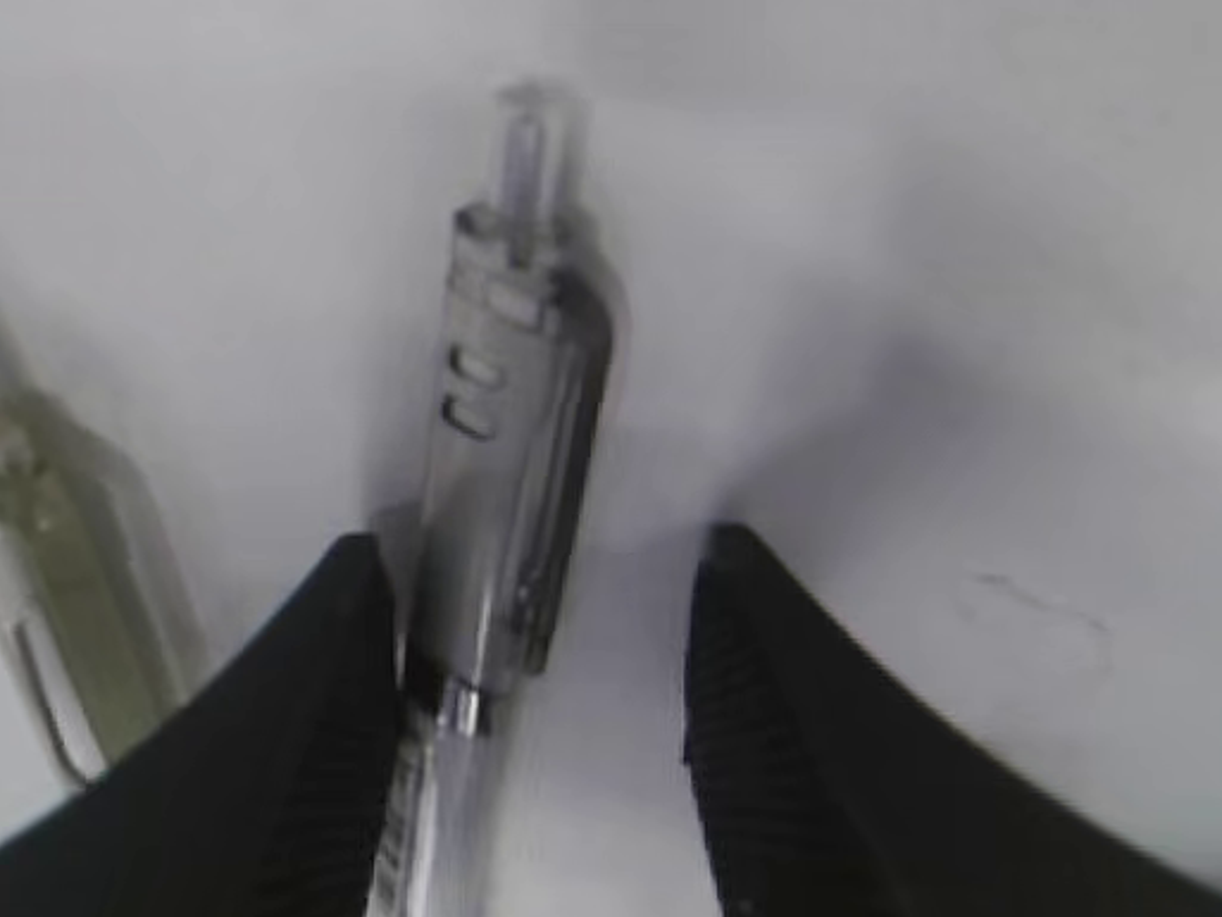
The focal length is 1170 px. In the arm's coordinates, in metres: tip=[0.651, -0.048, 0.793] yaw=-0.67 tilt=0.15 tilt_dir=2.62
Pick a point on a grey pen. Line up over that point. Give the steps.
Grey pen: pixel (506, 418)
Where the gripper would land: (536, 564)
Error right in the picture ≈ -0.002 m
Error up in the picture ≈ 0.023 m
Picture right, in the arm's axes = (cos(yaw), sin(yaw)) = (cos(-0.67), sin(-0.67)) = (0.784, -0.621)
Picture up, in the arm's axes = (-sin(yaw), cos(yaw)) = (0.621, 0.784)
Move = error right · picture right + error up · picture up = -0.002 · (0.784, -0.621) + 0.023 · (0.621, 0.784) = (0.013, 0.019) m
Goal = tip + move = (0.651, -0.048) + (0.013, 0.019) = (0.664, -0.029) m
Distance to move = √(0.013² + 0.019²) = 0.023 m
Already lined up (within 0.02 m)? 0.023 ≥ 0.02, so no
